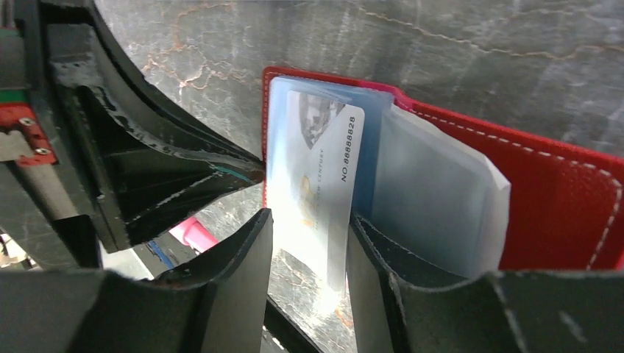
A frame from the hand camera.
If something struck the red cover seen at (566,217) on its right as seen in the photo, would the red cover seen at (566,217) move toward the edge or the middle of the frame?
the middle

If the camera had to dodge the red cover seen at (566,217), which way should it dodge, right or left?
left

